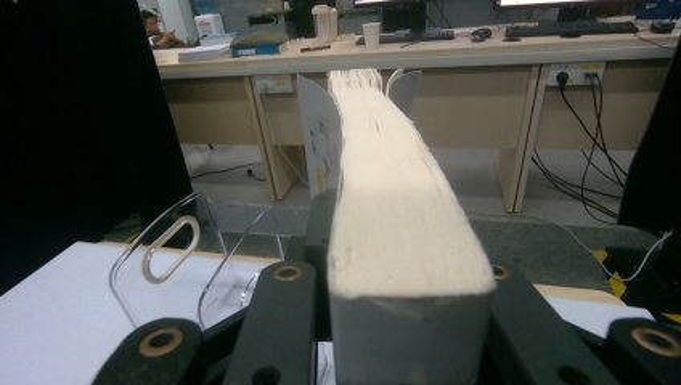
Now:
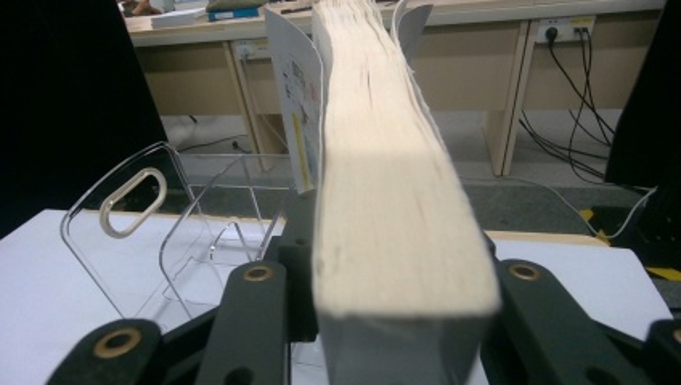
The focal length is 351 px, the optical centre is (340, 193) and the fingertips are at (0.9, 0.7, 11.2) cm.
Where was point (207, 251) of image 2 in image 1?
[234, 292]
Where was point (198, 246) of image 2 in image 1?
[224, 287]
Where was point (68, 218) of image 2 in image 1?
[116, 267]
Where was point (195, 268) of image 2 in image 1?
[220, 308]
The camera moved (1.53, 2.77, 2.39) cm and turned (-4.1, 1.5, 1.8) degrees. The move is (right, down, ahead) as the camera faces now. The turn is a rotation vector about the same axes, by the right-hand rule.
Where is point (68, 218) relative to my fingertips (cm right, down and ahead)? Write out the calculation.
Match in image 1: (116, 267)
Lens distortion: small
Without the rotation = (116, 267) rotated by (4.1, -1.5, -1.8) degrees = (108, 249)
Disparity in x = 108 - 68 = 40 px
Pixels from centre = 108 - 340 = -232 px
Depth = (focal length * move right - pixels from centre * move ahead) / disparity = (351 * 1.53 - (-232) * 2.39) / 40 = (537.03 - (-554.48)) / 40 = 1091.51 / 40 = 27.3 cm
Right of the camera ~ -21.4 cm
Down from the camera ~ 2.0 cm
From the fingertips = (right, down, depth) - fingertips = (-21.4, 2.0, 27.3) - (0.9, 0.7, 11.2) = (-22.3, 1.3, 16.1) cm
Would closing now pinch that exact spot? no
